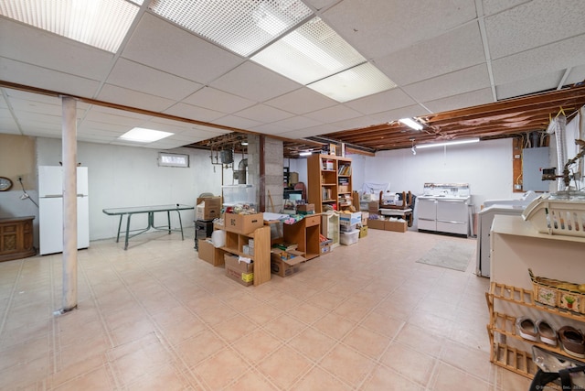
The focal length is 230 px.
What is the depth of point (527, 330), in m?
1.715
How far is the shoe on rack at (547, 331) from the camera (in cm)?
165.3
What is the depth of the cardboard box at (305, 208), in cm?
435.9
